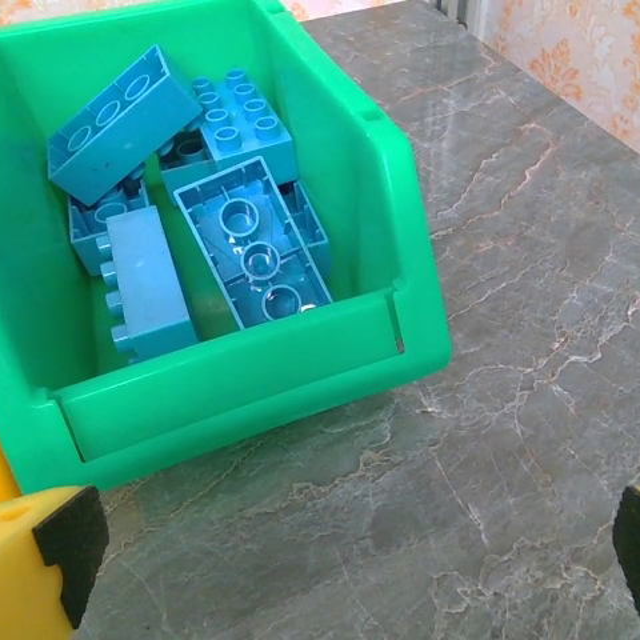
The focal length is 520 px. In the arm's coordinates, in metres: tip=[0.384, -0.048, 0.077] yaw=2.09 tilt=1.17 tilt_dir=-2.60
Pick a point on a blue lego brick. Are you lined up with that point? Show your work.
Blue lego brick: pixel (131, 123)
Spot straight below the gripper: (373, 597)
Error right in the image ~ -0.087 m
Error up in the image ~ 0.151 m
Image right, in the arm's axes = (cos(yaw), sin(yaw)) = (cos(2.09), sin(2.09)) = (-0.496, 0.868)
Image up, in the arm's axes = (-sin(yaw), cos(yaw)) = (-0.868, -0.496)
Move = error right * image right + error up * image up = -0.087 * (-0.496, 0.868) + 0.151 * (-0.868, -0.496) = (-0.088, -0.150) m
Goal = tip + move = (0.384, -0.048) + (-0.088, -0.150) = (0.296, -0.198) m
Distance to move = sqrt((-0.088)**2 + (-0.150)**2) = 0.174 m
Lined up (within 0.02 m)? 0.174 >= 0.02, so no
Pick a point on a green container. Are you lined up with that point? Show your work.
Green container: pixel (78, 416)
Spot straight below the gripper: (373, 597)
Error right in the image ~ -0.071 m
Error up in the image ~ 0.031 m
Image right, in the arm's axes = (cos(yaw), sin(yaw)) = (cos(2.09), sin(2.09)) = (-0.496, 0.868)
Image up, in the arm's axes = (-sin(yaw), cos(yaw)) = (-0.868, -0.496)
Move = error right * image right + error up * image up = -0.071 * (-0.496, 0.868) + 0.031 * (-0.868, -0.496) = (0.008, -0.077) m
Goal = tip + move = (0.384, -0.048) + (0.008, -0.077) = (0.392, -0.125) m
Distance to move = sqrt(0.008**2 + (-0.077)**2) = 0.077 m
Lined up (within 0.02 m)? 0.077 >= 0.02, so no
